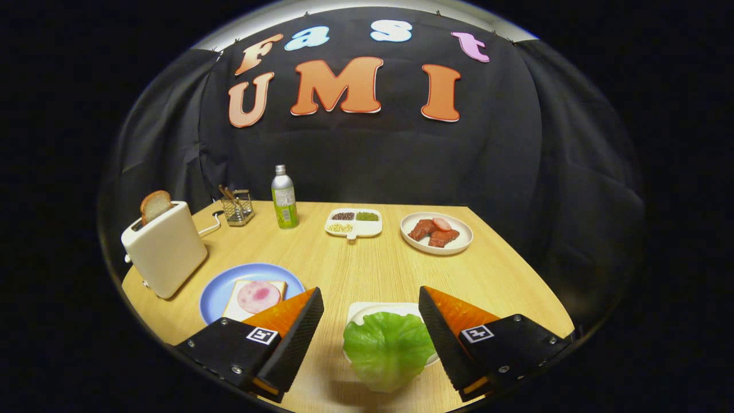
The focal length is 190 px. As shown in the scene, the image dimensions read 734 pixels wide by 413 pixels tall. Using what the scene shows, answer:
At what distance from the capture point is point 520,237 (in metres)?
0.721

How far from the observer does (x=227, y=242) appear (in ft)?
1.313

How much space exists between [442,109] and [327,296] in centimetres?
76.0

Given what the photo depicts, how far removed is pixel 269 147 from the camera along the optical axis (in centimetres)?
69.8

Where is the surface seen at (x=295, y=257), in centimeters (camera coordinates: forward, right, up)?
(38.7, -17.0, -11.0)

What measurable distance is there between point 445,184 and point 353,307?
64.6 cm

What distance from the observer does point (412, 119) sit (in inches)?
23.83

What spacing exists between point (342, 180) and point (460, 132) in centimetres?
52.7

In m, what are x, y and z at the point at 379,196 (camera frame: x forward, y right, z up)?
(0.765, 0.034, 0.083)

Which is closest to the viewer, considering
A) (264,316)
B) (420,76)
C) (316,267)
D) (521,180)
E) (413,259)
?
(264,316)

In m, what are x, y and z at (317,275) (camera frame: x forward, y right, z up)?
(0.337, -0.104, -0.135)

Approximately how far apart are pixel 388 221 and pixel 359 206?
0.150 m

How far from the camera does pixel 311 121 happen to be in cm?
63.2

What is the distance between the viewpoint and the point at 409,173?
712 millimetres

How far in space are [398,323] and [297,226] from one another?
0.414 meters

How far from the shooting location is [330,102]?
58.5 centimetres

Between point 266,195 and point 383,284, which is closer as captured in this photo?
point 383,284

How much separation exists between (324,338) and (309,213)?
48.5cm

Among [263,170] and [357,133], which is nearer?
[357,133]

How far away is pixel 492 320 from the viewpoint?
0.073 meters

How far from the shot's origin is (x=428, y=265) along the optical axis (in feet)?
1.225

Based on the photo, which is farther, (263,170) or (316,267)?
(263,170)

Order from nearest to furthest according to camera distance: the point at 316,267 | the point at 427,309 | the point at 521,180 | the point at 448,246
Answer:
the point at 427,309 → the point at 316,267 → the point at 448,246 → the point at 521,180
